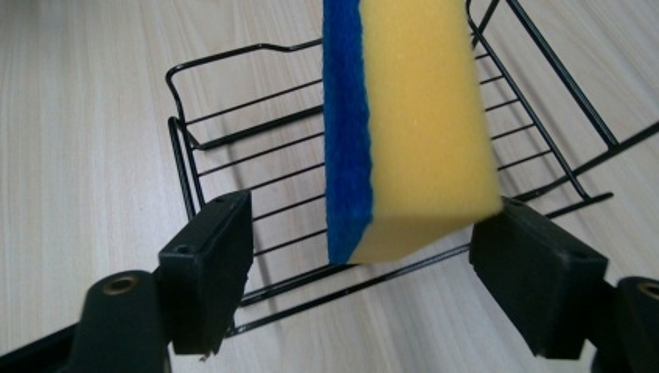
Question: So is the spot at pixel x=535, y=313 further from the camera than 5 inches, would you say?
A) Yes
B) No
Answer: B) No

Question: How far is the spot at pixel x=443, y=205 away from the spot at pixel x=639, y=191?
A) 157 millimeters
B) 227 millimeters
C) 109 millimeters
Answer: B) 227 millimeters

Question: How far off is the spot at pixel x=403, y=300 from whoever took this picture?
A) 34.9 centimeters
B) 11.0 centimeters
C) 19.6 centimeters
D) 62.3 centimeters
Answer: C) 19.6 centimeters

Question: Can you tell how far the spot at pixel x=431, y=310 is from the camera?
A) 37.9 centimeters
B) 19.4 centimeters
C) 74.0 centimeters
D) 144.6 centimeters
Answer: B) 19.4 centimeters

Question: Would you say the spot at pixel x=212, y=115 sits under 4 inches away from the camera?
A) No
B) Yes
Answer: A) No

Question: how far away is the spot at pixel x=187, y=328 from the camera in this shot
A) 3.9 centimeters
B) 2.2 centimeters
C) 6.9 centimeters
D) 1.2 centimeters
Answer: C) 6.9 centimeters

